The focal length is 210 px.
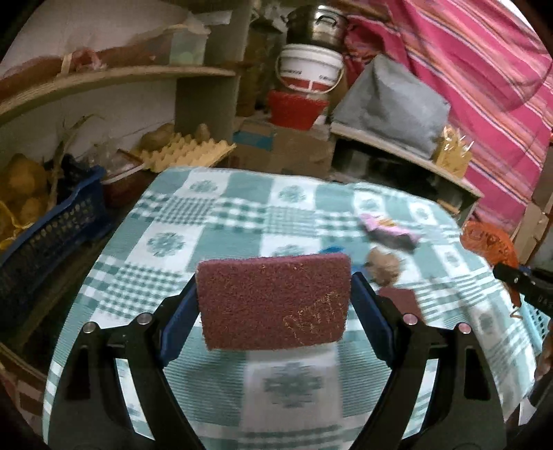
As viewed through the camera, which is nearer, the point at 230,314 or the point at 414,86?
the point at 230,314

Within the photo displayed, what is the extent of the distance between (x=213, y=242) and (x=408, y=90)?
0.914 metres

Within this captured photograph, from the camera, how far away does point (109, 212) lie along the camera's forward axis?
0.351 meters

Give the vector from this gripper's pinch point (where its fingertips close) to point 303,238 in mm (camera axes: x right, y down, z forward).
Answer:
(39, -10, 165)

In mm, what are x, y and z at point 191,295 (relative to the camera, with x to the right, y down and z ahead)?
(-38, 34, 88)

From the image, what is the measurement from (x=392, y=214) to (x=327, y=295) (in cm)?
37.2

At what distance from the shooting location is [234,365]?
0.146 m

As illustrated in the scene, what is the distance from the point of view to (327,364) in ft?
0.511

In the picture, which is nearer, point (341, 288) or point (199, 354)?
point (341, 288)

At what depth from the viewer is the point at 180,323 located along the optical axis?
0.072m

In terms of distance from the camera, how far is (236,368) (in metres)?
0.144

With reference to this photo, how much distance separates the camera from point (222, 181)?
1.238 ft

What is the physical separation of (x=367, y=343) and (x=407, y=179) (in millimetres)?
992

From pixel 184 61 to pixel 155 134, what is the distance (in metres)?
0.252

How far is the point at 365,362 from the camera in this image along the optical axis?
0.157 meters

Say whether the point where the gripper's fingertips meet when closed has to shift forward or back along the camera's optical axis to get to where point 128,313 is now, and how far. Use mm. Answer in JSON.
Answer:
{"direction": "forward", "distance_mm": 26}

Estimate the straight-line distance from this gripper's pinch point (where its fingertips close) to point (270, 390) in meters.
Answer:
0.102

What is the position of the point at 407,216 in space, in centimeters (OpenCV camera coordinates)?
(28.4, -0.8, 40.1)

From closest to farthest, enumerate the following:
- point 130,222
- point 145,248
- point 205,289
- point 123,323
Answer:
point 205,289
point 123,323
point 145,248
point 130,222

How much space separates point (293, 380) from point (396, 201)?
0.432 m

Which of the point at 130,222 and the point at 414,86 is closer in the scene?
the point at 130,222

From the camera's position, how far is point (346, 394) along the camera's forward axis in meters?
0.131

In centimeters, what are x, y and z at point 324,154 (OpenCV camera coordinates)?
(15.8, -21.5, 66.7)

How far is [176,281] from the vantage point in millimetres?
202

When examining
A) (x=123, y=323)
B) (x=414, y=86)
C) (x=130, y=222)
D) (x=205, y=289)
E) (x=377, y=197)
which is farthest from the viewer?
(x=414, y=86)

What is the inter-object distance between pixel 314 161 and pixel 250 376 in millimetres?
653

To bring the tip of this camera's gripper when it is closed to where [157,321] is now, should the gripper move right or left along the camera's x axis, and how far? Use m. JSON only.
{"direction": "left", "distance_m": 0.045}
